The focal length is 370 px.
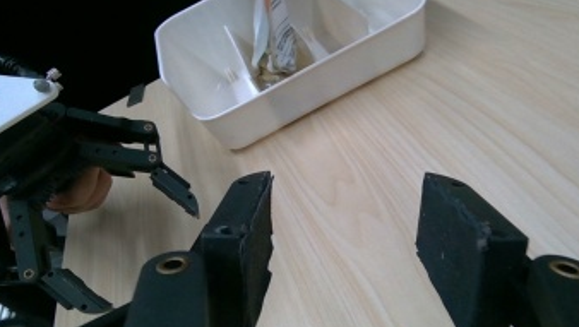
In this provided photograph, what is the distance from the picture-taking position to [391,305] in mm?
209

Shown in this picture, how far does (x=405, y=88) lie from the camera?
12.82 inches

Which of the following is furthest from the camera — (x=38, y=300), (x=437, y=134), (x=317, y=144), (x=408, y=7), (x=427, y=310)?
(x=38, y=300)

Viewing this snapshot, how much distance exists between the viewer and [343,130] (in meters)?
0.320

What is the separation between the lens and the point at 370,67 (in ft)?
1.080

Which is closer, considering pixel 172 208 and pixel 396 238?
pixel 396 238

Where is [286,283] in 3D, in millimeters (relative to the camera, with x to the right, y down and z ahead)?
(-1, 79, 245)

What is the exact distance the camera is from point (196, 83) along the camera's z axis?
15.88 inches

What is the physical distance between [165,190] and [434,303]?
17.9 centimetres

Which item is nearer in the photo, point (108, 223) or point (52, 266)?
point (52, 266)

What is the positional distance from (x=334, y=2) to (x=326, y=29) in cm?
6.2

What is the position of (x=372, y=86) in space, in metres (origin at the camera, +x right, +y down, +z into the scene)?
(0.078, -0.072, 0.345)

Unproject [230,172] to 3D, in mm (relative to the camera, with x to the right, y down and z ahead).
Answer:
(-53, 8, 342)

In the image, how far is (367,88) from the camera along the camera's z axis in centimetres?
34.5

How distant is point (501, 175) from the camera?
0.770 ft

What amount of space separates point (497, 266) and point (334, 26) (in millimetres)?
370

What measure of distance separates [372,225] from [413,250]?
33mm

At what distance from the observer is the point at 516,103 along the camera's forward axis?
0.268 meters

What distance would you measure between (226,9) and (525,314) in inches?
15.47

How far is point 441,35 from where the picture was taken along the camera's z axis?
0.358 metres

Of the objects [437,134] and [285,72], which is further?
[285,72]

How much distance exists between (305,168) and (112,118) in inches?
5.74

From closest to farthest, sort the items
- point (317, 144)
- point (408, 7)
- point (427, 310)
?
point (427, 310) → point (317, 144) → point (408, 7)
